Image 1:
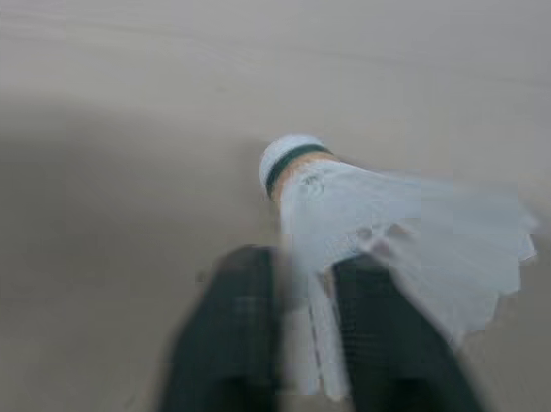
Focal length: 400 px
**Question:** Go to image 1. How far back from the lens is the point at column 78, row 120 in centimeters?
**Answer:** 16.1 cm

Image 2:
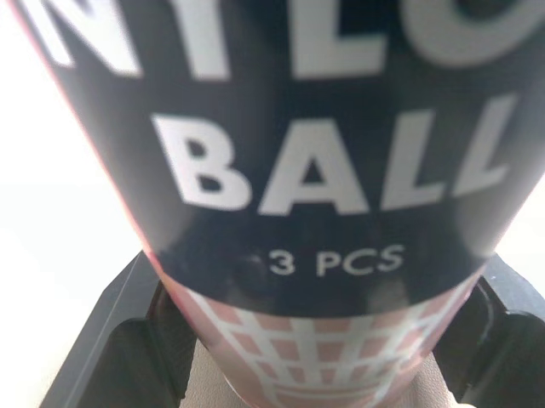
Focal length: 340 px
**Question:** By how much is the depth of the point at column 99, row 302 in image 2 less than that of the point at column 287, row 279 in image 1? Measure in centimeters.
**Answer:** 3.0 cm

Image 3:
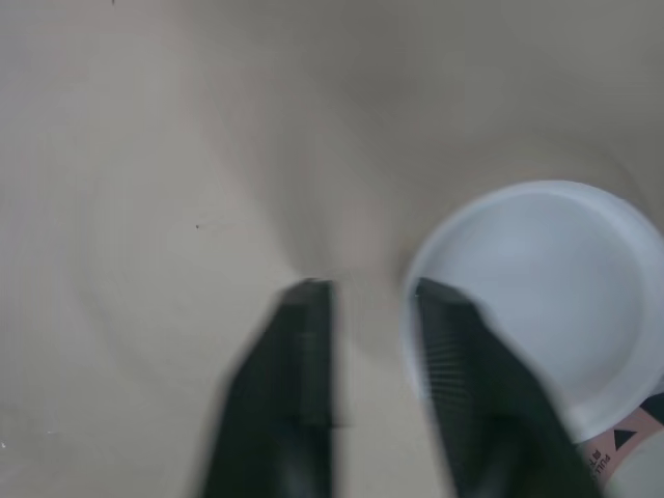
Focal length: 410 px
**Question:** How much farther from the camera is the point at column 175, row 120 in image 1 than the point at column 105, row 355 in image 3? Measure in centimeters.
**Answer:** 5.5 cm

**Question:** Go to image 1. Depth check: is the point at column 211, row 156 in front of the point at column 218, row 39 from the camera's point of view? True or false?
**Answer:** true

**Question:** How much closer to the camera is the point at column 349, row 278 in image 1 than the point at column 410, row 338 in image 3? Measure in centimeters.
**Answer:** 2.9 cm

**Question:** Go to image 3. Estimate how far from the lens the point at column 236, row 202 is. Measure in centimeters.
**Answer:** 10.0 cm

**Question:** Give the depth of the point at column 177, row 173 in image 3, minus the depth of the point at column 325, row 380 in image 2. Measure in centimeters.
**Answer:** 3.8 cm

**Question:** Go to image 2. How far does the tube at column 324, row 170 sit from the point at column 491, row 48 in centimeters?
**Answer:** 2.5 cm

